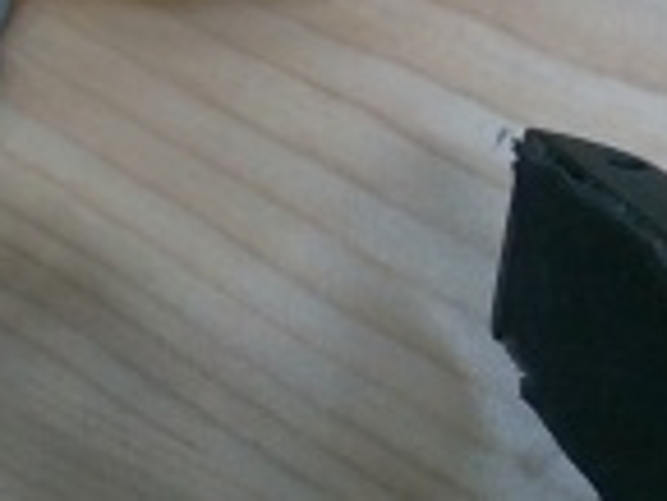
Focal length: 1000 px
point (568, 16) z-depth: 14.6 centimetres
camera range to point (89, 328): 11.6 centimetres
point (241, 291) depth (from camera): 12.2 centimetres
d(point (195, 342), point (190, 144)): 2.6 centimetres
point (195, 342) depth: 11.8 centimetres
